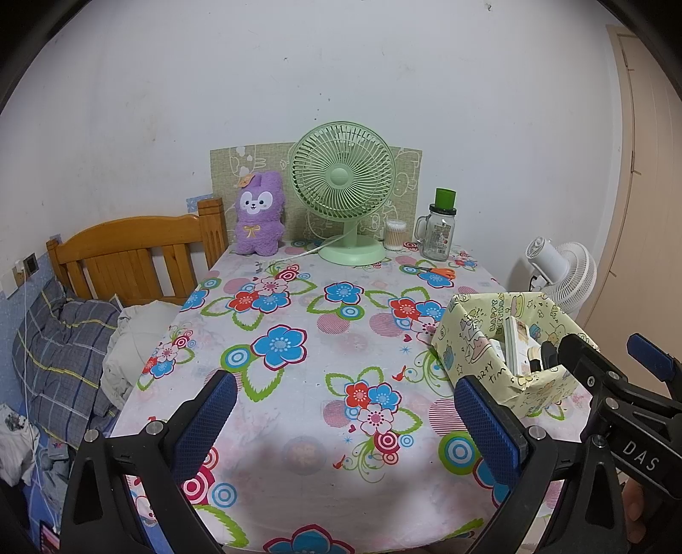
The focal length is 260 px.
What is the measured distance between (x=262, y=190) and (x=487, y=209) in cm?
68.8

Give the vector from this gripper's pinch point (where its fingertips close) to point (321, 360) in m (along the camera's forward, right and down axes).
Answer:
(0.223, -0.031, 0.051)

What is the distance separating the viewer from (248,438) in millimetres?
244

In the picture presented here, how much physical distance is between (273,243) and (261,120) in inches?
13.68

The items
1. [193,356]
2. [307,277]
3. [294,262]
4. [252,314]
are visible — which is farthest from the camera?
[294,262]

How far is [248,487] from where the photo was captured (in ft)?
0.639

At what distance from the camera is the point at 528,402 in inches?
8.69

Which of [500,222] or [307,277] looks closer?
[307,277]

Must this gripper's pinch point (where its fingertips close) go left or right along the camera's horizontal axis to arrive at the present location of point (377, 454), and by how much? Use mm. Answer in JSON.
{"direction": "right", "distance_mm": 35}

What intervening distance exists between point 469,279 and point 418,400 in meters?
0.392

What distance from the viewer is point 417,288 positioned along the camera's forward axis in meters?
0.531

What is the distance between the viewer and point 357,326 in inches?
16.57

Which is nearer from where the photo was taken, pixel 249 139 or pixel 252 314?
pixel 252 314

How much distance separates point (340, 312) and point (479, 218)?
0.605 meters

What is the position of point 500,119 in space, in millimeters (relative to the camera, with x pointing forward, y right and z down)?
(564, 486, -556)

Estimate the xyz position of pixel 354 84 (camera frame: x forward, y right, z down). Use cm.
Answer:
(52.2, 2.6, -56.2)

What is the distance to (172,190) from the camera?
2.030ft

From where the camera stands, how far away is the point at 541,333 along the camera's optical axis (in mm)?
334

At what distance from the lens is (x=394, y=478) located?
0.698 feet

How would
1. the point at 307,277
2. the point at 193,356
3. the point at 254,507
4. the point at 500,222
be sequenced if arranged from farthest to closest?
the point at 500,222 → the point at 307,277 → the point at 193,356 → the point at 254,507

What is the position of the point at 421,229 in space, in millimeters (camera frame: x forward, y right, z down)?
(752, 235, -208)

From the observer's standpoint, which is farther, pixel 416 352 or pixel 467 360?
pixel 416 352

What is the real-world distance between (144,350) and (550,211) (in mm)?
1310

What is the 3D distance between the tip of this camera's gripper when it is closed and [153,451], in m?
0.097

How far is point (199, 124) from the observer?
0.529m

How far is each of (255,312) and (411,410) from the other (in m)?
0.303

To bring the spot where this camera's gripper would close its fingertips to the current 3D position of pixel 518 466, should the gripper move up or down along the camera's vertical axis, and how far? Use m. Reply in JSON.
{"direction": "down", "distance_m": 0.017}
